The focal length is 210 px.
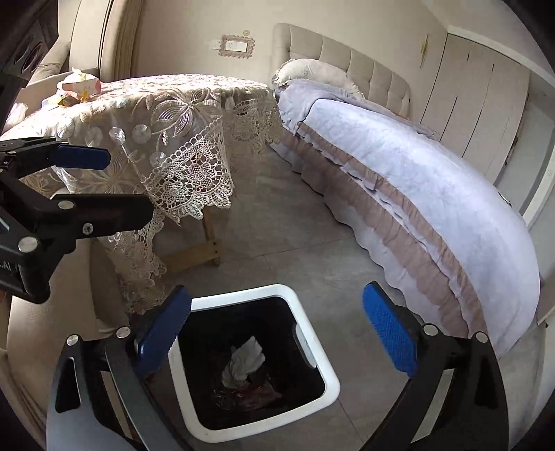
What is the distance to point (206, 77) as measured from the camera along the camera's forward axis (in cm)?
46.0

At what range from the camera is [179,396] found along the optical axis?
0.173 meters

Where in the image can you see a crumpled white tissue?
[244,361]

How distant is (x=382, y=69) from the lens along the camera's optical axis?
1.621 metres

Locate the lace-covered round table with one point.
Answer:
(156, 115)

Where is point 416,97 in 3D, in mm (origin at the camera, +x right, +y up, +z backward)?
(1926, 1813, -2062)

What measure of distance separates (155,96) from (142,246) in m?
0.221

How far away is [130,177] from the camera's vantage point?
0.230 metres

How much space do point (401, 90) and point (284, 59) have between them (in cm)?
158.7

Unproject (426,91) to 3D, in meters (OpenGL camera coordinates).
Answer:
(2.179, 1.989, -2.041)

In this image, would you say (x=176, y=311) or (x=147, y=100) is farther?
(x=147, y=100)

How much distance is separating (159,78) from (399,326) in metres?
0.710

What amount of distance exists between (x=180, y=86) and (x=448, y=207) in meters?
0.725

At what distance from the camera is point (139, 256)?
0.285m

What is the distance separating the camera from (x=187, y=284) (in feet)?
1.948

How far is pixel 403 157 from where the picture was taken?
61.1cm

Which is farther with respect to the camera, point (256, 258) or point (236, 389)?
point (256, 258)

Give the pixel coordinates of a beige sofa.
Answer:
(45, 312)

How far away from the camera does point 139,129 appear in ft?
0.608
